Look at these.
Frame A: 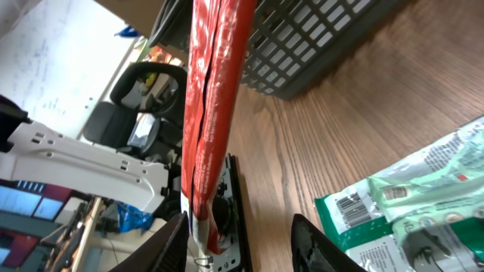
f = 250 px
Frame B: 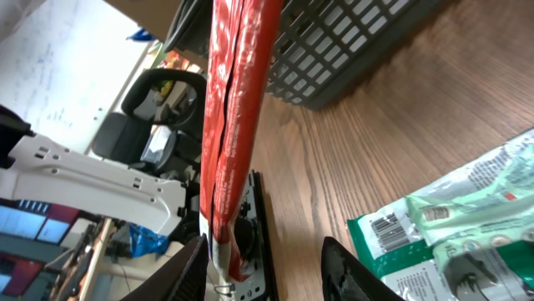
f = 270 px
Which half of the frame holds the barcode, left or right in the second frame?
right
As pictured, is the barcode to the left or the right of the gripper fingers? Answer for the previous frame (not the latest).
right
